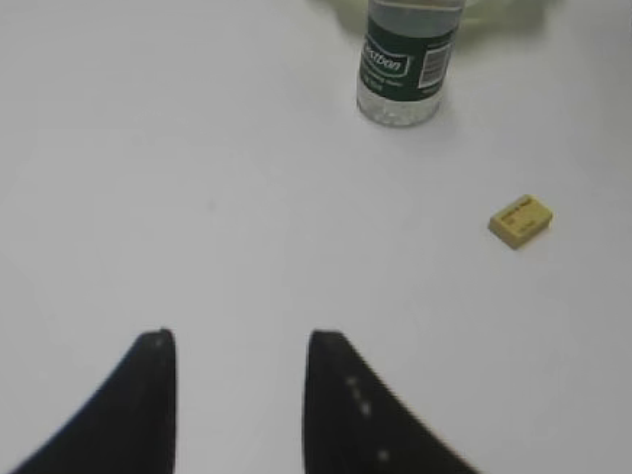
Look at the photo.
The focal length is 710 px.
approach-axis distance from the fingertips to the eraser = 12 inches
